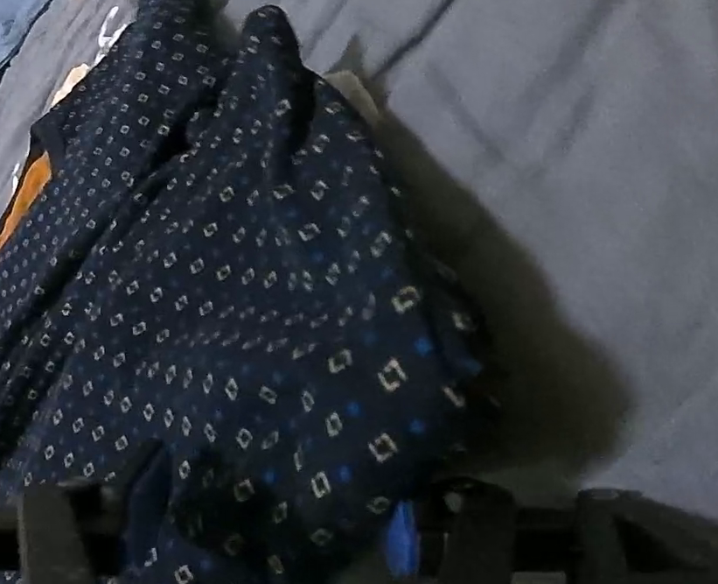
<question>Along the viewing direction, how far away is the spot at pixel 491,272?
A) 8.6 centimeters
B) 26.3 centimeters
C) 15.0 centimeters
D) 4.9 centimeters</question>
<answer>C</answer>
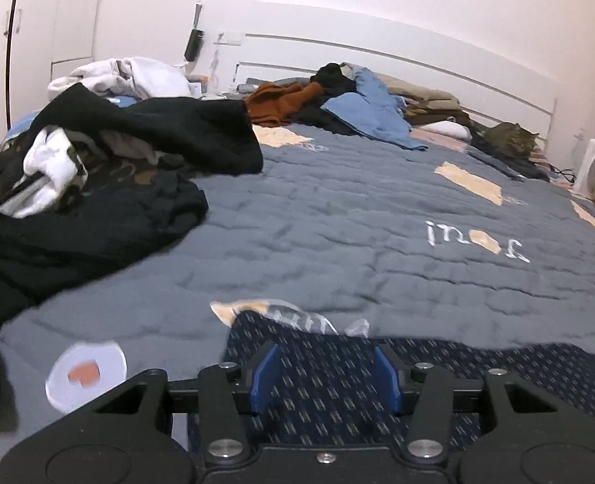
<question>Along the viewing direction, how far away is the spot at pixel 121,401?
A) 8.1 centimeters
B) 3.8 centimeters
C) 17.2 centimeters
D) 36.5 centimeters</question>
<answer>A</answer>
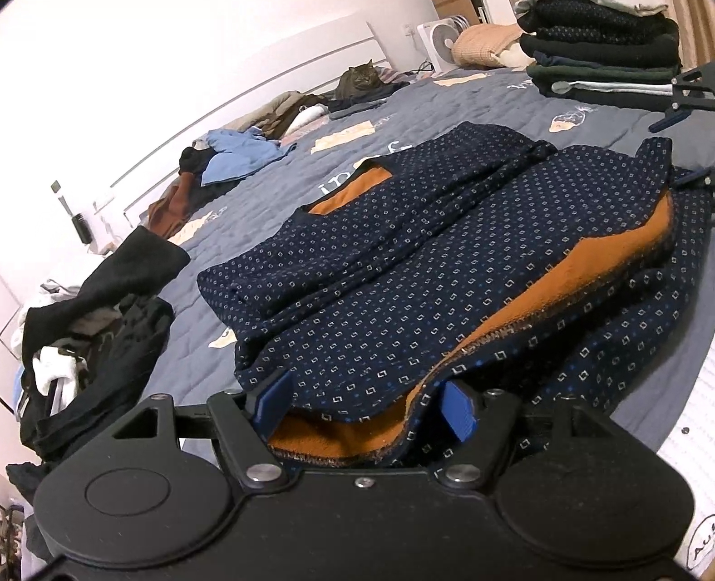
<question>Along the viewing direction, how far away is the spot at pixel 266,15?
A) 60.0 centimeters
B) 39.3 centimeters
C) 91.5 centimeters
D) 139.6 centimeters</question>
<answer>D</answer>
